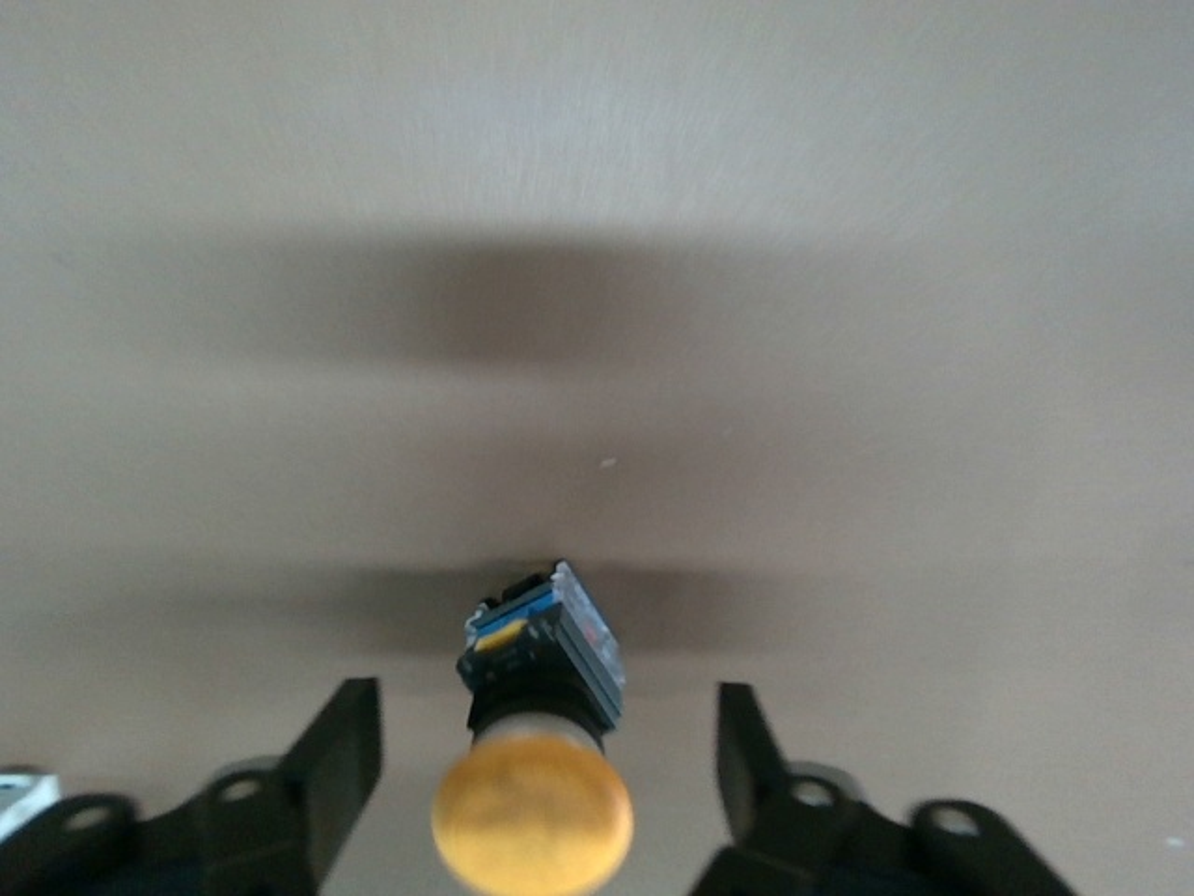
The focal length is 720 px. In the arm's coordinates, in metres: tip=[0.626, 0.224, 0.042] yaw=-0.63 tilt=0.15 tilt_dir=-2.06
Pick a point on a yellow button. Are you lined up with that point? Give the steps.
Yellow button: pixel (532, 820)
Going straight down, the gripper lands at: (554, 713)
Error right in the picture ≈ -0.003 m
Error up in the picture ≈ -0.001 m
Picture right, in the arm's axes = (cos(yaw), sin(yaw)) = (cos(-0.63), sin(-0.63)) = (0.808, -0.589)
Picture up, in the arm's axes = (-sin(yaw), cos(yaw)) = (0.589, 0.808)
Move = error right * picture right + error up * picture up = -0.003 * (0.808, -0.589) + (-0.001) * (0.589, 0.808) = (-0.003, 0.001) m
Goal = tip + move = (0.626, 0.224) + (-0.003, 0.001) = (0.623, 0.225) m
Length of the move = sqrt((-0.003)^2 + 0.001^2) = 0.003 m
Lined up (within 0.02 m)? 0.003 < 0.02, so yes
